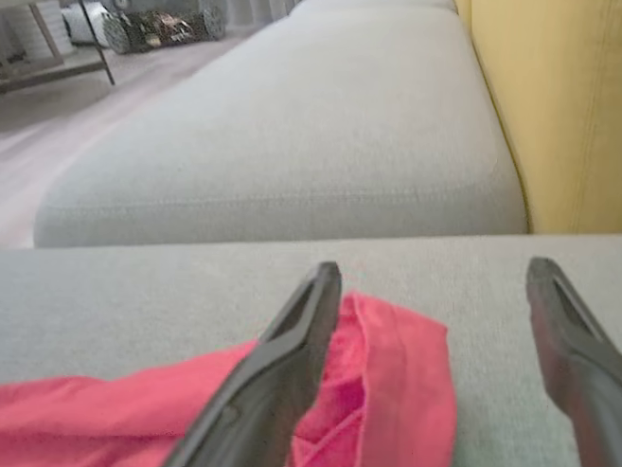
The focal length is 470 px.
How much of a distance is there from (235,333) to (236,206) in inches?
10.27

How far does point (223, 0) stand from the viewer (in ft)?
11.46

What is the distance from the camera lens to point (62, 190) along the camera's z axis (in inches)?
23.32

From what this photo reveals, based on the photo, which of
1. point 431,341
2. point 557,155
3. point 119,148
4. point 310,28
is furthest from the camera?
point 310,28

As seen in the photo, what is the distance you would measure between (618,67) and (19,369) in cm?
43.2

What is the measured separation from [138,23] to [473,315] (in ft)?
10.76

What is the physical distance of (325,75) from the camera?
0.74 metres

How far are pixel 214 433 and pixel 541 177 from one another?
0.46 metres

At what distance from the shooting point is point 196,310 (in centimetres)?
29.8

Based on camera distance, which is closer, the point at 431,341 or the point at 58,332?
the point at 431,341

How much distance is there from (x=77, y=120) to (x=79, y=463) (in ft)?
6.80

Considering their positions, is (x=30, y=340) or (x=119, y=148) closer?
(x=30, y=340)

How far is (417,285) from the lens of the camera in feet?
0.91

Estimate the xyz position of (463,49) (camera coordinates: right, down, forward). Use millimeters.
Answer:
(299, -369, 893)

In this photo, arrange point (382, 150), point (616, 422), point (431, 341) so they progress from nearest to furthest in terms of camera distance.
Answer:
point (616, 422) → point (431, 341) → point (382, 150)

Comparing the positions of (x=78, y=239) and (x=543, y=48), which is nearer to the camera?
(x=543, y=48)

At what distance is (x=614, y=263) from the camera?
10.40 inches

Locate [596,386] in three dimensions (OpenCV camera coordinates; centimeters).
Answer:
(4.5, 2.5, 6.6)

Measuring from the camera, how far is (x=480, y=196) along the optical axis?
468 millimetres

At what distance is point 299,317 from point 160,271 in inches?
10.63

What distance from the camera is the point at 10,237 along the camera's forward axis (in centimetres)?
129.3

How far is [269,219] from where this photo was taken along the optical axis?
50.5 cm

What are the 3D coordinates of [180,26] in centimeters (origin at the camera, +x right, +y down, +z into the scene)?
(-76.9, -126.0, 310.1)
